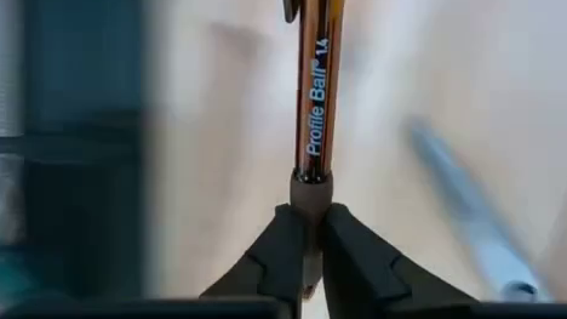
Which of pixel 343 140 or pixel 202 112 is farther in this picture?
pixel 202 112

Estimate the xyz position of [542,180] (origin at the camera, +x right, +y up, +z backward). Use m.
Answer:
(0.098, -0.008, -0.148)

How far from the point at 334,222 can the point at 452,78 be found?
0.09 metres

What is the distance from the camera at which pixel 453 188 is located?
0.16 meters

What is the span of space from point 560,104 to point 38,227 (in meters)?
0.28

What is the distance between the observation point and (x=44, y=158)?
0.23 m

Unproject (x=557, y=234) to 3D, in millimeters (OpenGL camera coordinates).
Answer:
(104, -29, -149)

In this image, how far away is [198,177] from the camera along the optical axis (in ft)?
0.66

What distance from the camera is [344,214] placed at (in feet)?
0.32

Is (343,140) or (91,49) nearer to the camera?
(343,140)

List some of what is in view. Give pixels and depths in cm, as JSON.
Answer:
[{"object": "brown pen", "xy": [319, 80], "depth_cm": 8.6}]

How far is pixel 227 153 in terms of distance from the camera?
0.634ft

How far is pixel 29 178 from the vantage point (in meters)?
0.24

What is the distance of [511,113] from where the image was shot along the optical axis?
148 mm

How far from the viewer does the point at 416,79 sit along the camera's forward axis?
0.517 ft

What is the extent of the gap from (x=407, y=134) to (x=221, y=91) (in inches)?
3.47

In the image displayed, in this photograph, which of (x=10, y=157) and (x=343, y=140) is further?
(x=10, y=157)

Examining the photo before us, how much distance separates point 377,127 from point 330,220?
0.08 m
